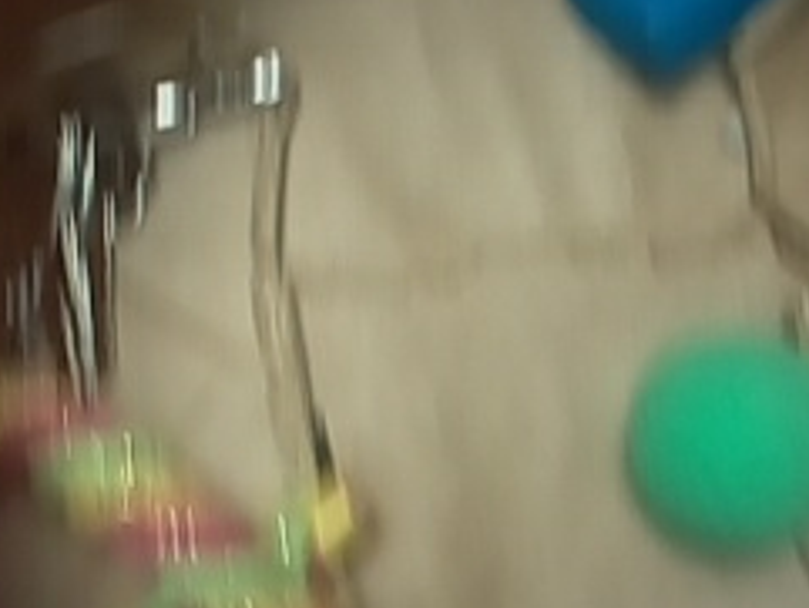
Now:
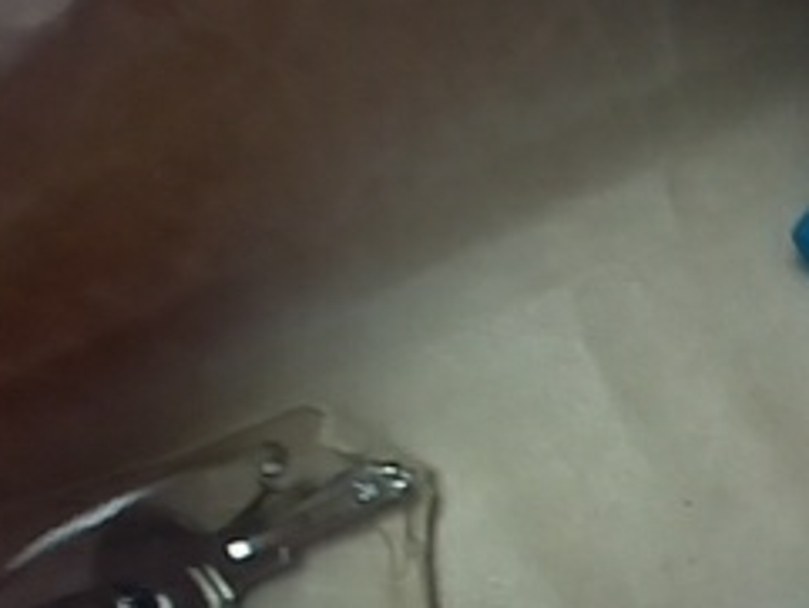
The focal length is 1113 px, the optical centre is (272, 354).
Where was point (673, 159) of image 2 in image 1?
out of view
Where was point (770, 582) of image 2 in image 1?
[493, 190]
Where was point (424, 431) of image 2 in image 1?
[298, 52]
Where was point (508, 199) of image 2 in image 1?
out of view
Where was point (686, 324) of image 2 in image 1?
[483, 18]
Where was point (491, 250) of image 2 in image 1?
out of view
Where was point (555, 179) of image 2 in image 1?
out of view
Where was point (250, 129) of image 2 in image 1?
out of view
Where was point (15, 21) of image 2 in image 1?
out of view
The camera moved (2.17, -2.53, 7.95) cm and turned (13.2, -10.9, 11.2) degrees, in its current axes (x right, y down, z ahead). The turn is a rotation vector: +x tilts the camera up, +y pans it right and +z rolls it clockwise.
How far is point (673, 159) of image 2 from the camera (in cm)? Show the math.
Match in image 1: out of view, so can't triangulate
Estimated depth ~ 16.1 cm
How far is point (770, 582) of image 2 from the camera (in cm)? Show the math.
Match in image 1: (493, 190)
Lens distortion: too large to triangulate
Estimated depth ~ 14.7 cm
